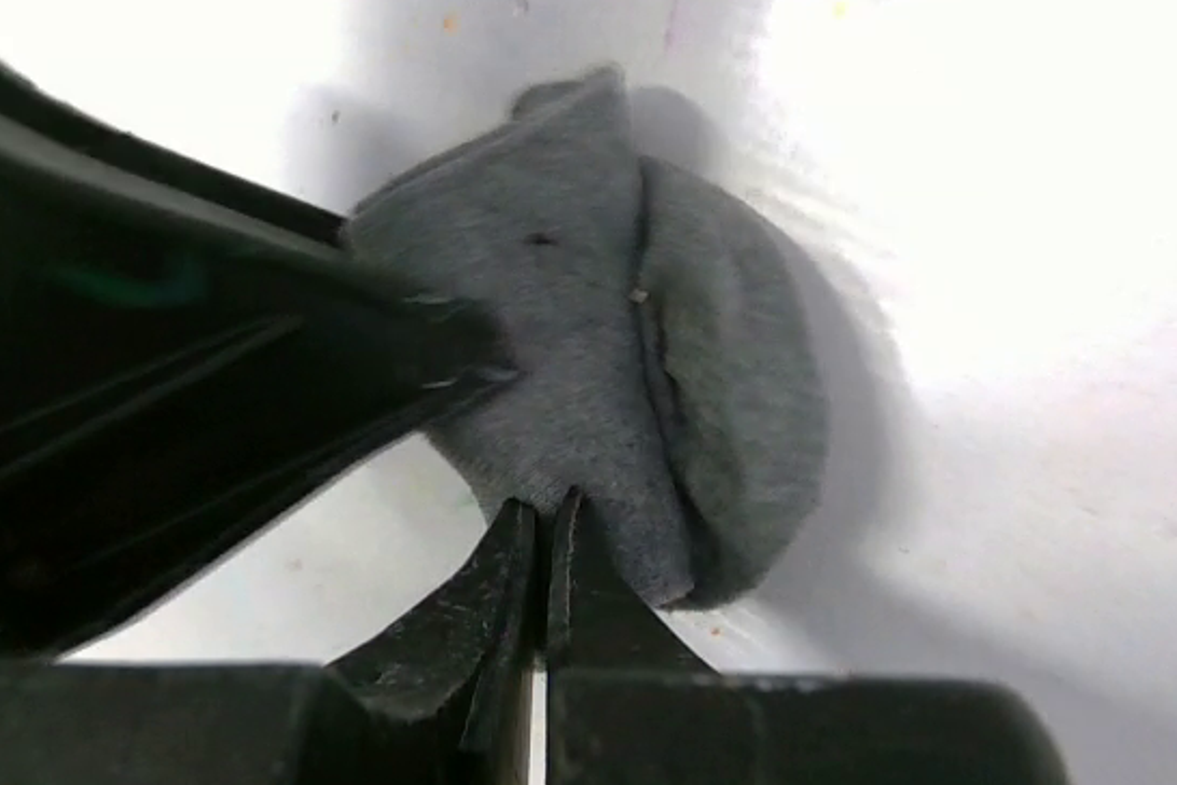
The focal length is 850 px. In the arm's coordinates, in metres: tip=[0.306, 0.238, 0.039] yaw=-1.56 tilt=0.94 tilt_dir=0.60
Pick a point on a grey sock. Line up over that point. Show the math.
Grey sock: pixel (667, 395)
Where the gripper would land: (645, 487)
Gap right in the picture ≈ 0.014 m
Gap up in the picture ≈ 0.021 m
Picture right, in the arm's axes = (cos(yaw), sin(yaw)) = (cos(-1.56), sin(-1.56)) = (0.011, -1.000)
Picture up, in the arm's axes = (-sin(yaw), cos(yaw)) = (1.000, 0.011)
Move = gap right * picture right + gap up * picture up = 0.014 * (0.011, -1.000) + 0.021 * (1.000, 0.011) = (0.021, -0.014) m
New position = tip + move = (0.306, 0.238) + (0.021, -0.014) = (0.327, 0.224) m
Distance to move = sqrt(0.021^2 + (-0.014)^2) = 0.025 m
Lined up before the move (within 0.02 m)? 0.025 >= 0.02, so no
